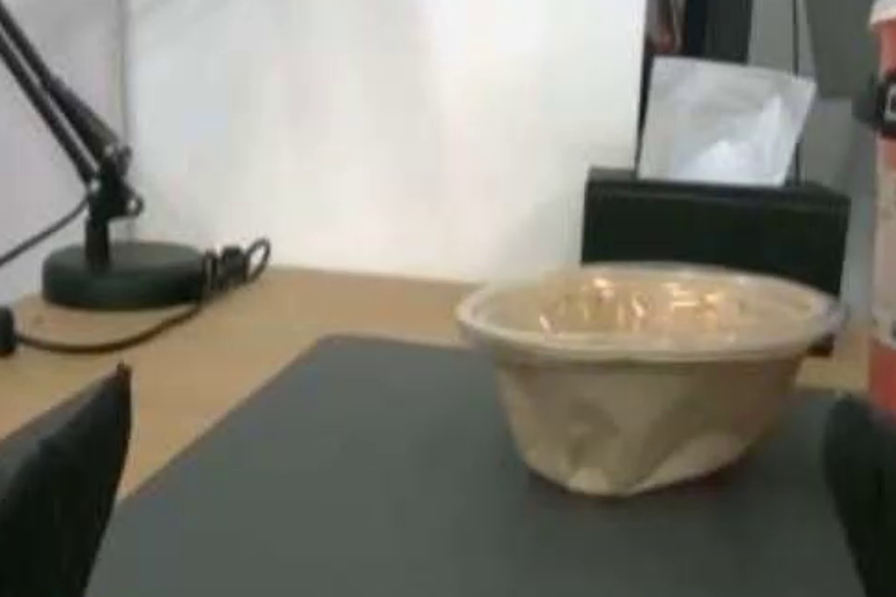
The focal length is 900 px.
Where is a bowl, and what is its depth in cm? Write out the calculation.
Position in the image: (648, 369)
Endpoints: (499, 402), (830, 334)
Apparent size = √((830 − 499)² + (402 − 334)²) = 338 px
Actual size ≈ 15.7 cm
Depth = focal length × actual size ÷ apparent size = 900 × 15.7 ÷ 338 = 41.8 cm
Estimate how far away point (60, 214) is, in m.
0.975
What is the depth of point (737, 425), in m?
0.446
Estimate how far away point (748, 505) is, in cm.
44.0
